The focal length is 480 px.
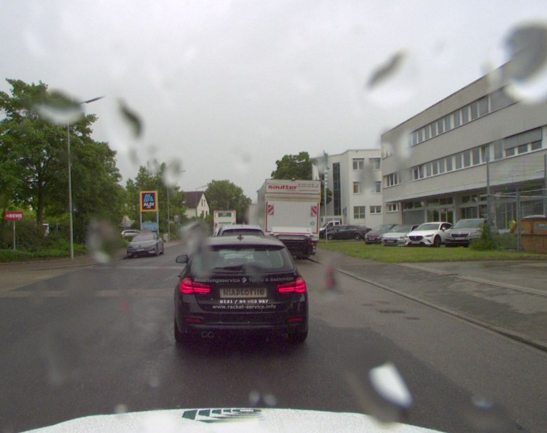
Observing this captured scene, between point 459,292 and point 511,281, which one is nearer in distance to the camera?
point 459,292

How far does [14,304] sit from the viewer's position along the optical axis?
959 centimetres

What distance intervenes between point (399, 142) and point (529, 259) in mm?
41796

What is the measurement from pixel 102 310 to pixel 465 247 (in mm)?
20119

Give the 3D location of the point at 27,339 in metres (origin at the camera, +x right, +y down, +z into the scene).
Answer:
(-3.52, 1.74, 6.50)

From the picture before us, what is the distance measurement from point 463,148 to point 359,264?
27225mm

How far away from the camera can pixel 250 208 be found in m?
46.6

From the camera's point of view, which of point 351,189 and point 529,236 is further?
point 351,189

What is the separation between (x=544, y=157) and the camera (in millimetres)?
32919

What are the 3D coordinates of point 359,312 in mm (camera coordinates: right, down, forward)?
(1513, 1733, 9032)

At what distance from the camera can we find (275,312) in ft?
19.0

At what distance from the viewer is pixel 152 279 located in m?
14.2

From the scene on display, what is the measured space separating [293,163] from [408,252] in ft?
189

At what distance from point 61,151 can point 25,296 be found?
16.9m

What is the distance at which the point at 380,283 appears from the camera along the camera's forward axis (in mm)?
14004

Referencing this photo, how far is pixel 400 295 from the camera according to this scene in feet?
38.6

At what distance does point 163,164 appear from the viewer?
228 ft

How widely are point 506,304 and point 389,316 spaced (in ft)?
8.99

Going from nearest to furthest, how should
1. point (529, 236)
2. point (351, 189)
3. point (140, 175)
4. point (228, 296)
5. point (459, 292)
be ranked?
point (228, 296)
point (459, 292)
point (529, 236)
point (140, 175)
point (351, 189)

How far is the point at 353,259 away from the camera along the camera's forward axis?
22567 mm

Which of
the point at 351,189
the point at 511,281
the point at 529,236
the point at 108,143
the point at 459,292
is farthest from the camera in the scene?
the point at 351,189

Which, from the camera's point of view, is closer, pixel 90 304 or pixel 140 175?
pixel 90 304

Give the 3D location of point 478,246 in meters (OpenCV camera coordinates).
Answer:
(9.04, 1.33, 23.01)
